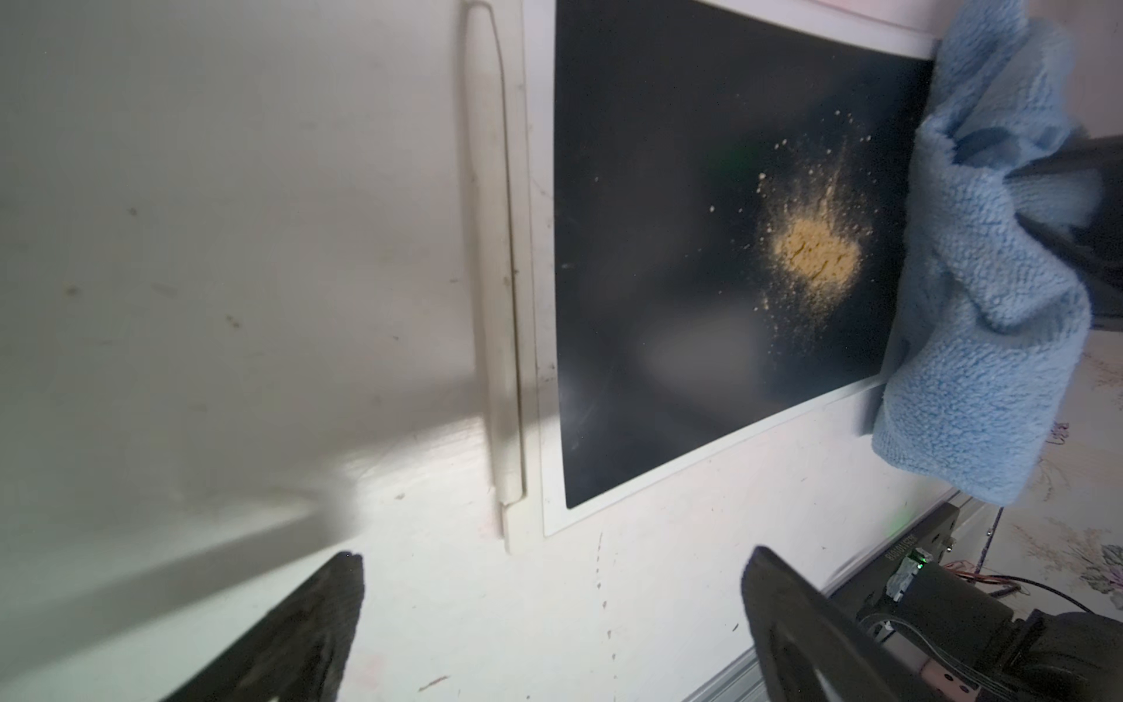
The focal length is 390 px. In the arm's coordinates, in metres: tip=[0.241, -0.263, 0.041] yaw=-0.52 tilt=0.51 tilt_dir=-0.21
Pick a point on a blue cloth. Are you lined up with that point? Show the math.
Blue cloth: at (992, 303)
Where the gripper would land: (504, 485)
Offset right in the picture ≈ 0.207 m
Offset up in the picture ≈ 0.040 m
Picture right, in the arm's axes = (cos(yaw), sin(yaw)) = (cos(-0.52), sin(-0.52)) = (0.868, -0.497)
Picture up, in the arm's axes = (-sin(yaw), cos(yaw)) = (0.497, 0.868)
Move = offset right × picture right + offset up × picture up = 0.207 × (0.868, -0.497) + 0.040 × (0.497, 0.868) = (0.200, -0.068) m
Goal = tip + move = (0.241, -0.263) + (0.200, -0.068) = (0.441, -0.331) m
Length of the move = √(0.200² + (-0.068)²) = 0.211 m
Lined up (within 0.02 m)? 0.211 ≥ 0.02, so no
